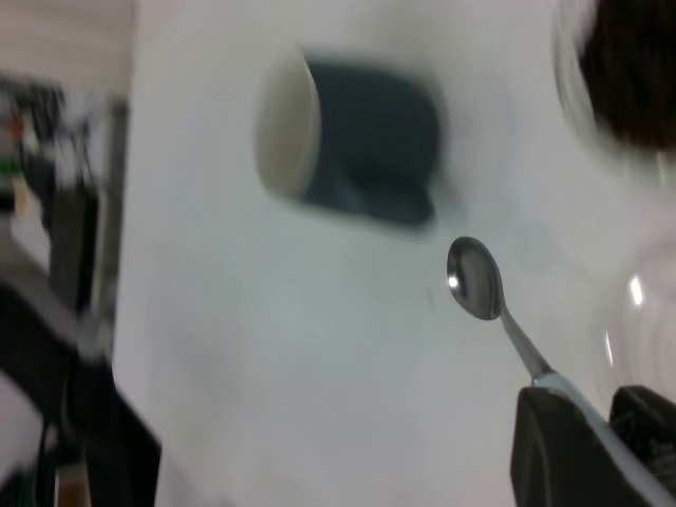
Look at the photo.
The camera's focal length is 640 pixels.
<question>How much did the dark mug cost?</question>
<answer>Can't tell from the photo</answer>
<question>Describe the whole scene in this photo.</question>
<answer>A camera looks down on a white tabletop where a dark mug lies on its side and black gripper fingers hold a metal utensil. On the right are a clear round object and a clear container with dark brown contents. The left side shows a blurry, cluttered background beyond the table.</answer>
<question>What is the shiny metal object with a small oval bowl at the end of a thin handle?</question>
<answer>A spoon</answer>
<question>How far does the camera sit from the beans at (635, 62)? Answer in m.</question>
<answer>0.211 m</answer>
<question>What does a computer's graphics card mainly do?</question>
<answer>It processes and renders the images that are shown on a display.</answer>
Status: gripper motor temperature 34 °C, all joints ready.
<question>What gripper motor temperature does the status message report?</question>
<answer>The gripper motor temperature is reported as 34 °C.</answer>
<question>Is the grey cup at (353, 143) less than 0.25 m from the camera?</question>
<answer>No</answer>
